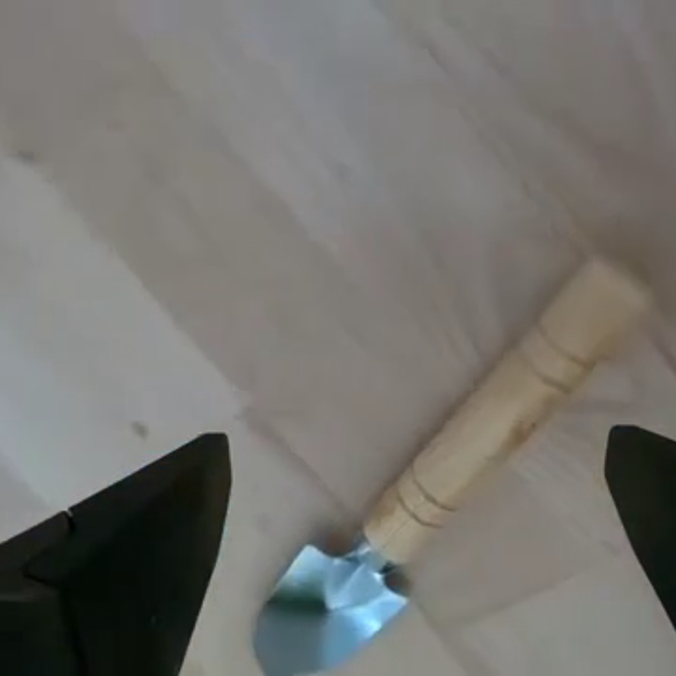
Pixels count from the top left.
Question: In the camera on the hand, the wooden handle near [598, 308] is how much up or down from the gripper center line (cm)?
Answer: 1.8cm up

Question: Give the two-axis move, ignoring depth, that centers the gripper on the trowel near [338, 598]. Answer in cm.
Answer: 1.6cm left / 7.6cm down

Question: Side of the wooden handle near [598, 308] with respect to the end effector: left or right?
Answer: right

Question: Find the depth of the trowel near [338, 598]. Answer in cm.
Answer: 17.8cm

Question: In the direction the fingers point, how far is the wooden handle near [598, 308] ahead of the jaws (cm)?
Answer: 3.0cm

